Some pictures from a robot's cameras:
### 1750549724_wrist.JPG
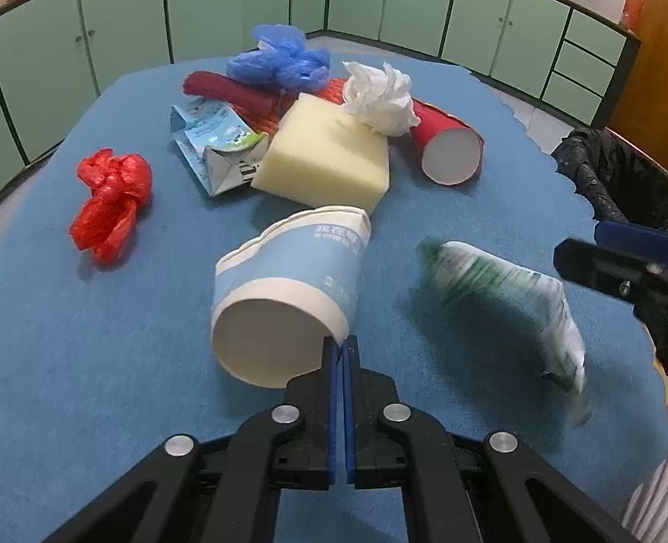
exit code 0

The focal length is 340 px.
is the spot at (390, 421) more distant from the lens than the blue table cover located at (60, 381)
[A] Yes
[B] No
[B] No
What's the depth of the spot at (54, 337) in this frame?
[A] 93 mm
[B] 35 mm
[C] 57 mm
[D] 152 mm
[D] 152 mm
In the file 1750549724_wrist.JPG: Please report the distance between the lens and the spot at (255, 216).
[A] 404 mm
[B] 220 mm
[B] 220 mm
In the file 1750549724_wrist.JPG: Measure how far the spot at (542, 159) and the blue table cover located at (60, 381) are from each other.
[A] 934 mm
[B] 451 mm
[B] 451 mm
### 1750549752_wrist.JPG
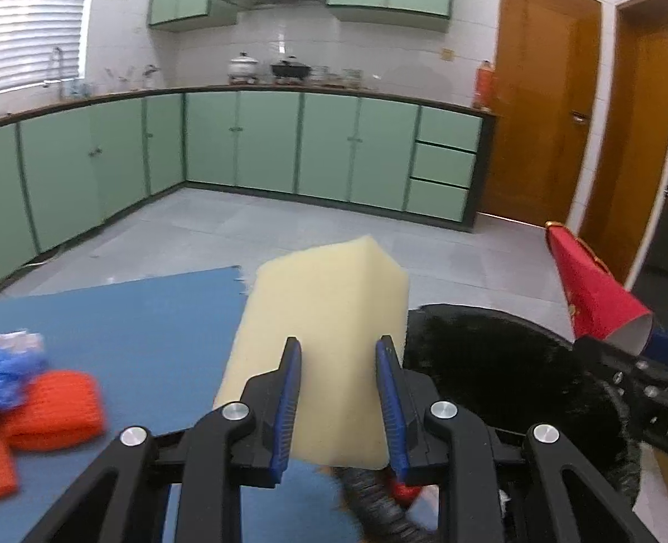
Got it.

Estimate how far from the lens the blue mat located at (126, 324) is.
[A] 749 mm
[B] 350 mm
[B] 350 mm
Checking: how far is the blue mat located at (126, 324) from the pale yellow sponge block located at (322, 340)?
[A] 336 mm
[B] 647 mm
[A] 336 mm
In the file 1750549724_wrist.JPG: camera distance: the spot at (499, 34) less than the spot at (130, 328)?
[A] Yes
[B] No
[B] No
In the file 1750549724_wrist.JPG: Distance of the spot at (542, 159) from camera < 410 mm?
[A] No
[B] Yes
[B] Yes
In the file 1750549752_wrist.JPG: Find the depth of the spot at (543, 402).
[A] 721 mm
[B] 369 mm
[B] 369 mm
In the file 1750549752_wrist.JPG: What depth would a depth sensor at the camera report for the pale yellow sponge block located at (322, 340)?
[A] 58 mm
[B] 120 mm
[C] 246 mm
[B] 120 mm
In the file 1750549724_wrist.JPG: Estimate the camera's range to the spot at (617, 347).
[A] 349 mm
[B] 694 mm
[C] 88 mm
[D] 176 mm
[D] 176 mm
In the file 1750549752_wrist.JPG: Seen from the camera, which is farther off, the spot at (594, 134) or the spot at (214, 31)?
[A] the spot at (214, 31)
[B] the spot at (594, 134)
[A] the spot at (214, 31)
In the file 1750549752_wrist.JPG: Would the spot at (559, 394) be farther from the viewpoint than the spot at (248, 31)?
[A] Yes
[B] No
[B] No
